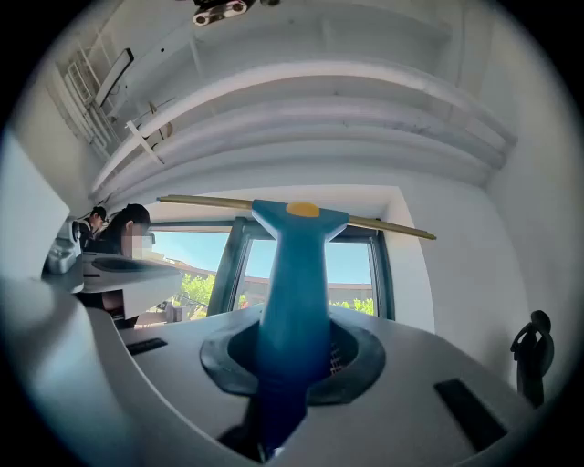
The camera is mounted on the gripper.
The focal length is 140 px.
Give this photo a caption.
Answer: A blue T-shaped tool stands before a bright window in a white room.
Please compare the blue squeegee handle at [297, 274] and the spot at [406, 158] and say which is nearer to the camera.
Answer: the blue squeegee handle at [297, 274]
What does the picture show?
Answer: A fisheye view of a white room shows a blue tool with a long thin crosspiece in front of a window, with people at the left and a dark figure-like shape at the right.
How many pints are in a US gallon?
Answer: 8 pints
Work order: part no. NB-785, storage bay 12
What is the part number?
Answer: NB-785
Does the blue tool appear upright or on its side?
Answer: Upright
